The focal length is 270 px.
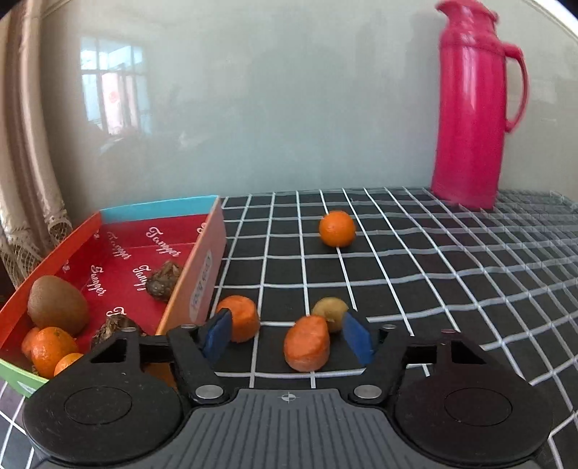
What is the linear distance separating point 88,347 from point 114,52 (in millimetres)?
504

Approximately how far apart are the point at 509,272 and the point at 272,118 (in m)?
0.413

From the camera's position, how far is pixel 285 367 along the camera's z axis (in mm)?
166

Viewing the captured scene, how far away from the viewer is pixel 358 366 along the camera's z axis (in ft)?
0.536

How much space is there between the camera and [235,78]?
0.378 meters

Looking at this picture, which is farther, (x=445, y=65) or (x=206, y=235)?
(x=445, y=65)

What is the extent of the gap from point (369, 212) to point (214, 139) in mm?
286

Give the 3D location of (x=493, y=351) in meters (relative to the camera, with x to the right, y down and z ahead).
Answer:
(0.155, 0.077, 0.151)

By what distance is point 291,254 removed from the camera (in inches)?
11.11

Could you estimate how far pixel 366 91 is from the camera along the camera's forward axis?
0.392 metres

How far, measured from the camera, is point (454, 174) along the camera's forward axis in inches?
14.83

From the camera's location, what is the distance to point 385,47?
1.139 ft

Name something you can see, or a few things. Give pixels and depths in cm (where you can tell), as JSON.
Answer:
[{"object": "red tray", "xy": [201, 267], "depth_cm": 19.6}, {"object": "small yellow-brown fruit", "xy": [330, 313], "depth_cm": 17.8}, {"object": "kiwi", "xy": [58, 305]}, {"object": "tall pink thermos", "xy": [477, 108], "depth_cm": 30.2}, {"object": "orange chunk", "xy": [307, 343], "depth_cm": 15.7}, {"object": "round tangerine", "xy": [337, 228], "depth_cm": 27.7}]

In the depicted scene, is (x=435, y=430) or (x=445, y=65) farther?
(x=445, y=65)

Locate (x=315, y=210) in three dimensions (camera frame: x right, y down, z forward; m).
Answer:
(0.036, -0.056, 0.377)

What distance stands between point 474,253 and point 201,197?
1.041ft

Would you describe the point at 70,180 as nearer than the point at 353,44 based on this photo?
No

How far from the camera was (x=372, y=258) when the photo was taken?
27.0cm
